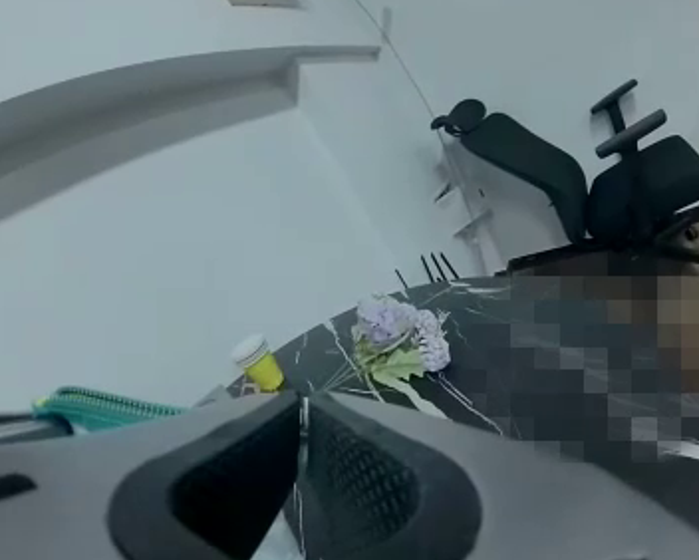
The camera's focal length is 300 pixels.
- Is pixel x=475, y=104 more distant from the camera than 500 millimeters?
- Yep
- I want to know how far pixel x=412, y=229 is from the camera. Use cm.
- 118.4 centimeters
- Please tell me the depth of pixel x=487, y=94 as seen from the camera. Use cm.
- 124.8 centimeters
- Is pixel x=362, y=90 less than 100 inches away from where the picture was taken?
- Yep
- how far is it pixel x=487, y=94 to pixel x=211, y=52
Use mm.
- 1250 millimeters
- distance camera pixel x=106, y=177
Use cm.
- 53.7 centimeters
